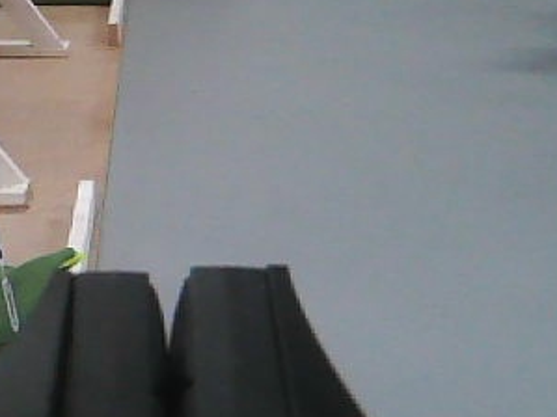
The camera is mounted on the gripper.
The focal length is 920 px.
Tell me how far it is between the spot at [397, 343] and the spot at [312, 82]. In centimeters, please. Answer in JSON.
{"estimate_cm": 120.2}
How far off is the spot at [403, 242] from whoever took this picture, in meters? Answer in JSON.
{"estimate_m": 1.929}
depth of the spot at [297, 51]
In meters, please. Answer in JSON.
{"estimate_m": 2.929}
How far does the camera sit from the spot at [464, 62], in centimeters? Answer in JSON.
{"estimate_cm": 290.7}
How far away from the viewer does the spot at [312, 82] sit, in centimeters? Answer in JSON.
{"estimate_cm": 268.5}
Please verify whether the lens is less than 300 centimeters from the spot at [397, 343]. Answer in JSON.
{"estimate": true}
